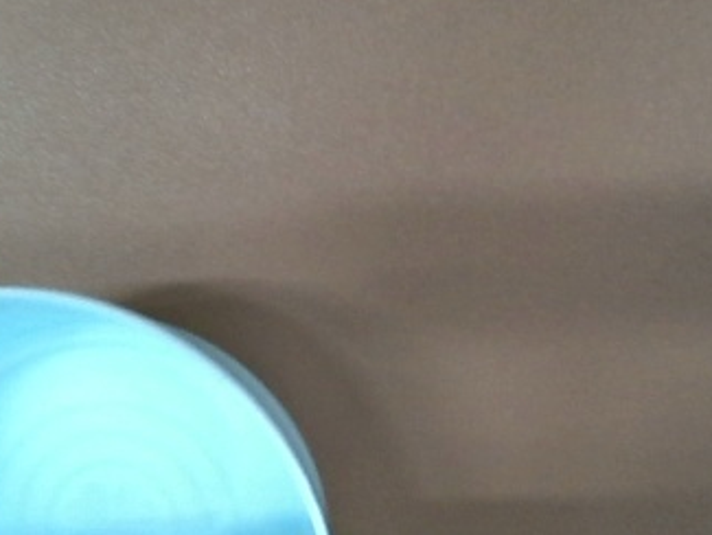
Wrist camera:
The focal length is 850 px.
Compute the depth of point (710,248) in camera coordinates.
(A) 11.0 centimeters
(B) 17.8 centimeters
B
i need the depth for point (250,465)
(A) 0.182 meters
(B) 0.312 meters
A
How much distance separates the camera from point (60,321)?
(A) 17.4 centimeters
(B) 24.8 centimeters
A
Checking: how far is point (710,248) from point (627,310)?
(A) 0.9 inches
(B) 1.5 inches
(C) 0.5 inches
A
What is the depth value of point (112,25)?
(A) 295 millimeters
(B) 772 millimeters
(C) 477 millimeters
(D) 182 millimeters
D
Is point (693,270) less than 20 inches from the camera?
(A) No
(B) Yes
B
